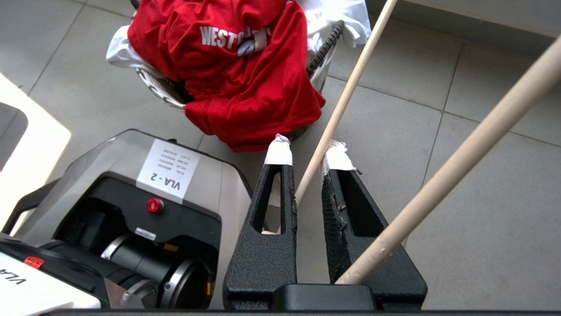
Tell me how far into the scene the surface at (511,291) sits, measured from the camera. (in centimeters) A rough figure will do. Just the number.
64
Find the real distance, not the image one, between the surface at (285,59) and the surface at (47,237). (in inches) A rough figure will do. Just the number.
21
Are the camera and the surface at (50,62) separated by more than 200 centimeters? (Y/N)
N
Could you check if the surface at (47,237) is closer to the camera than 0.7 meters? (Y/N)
Y
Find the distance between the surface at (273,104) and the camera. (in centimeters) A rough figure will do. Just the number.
43
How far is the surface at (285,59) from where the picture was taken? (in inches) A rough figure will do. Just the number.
17
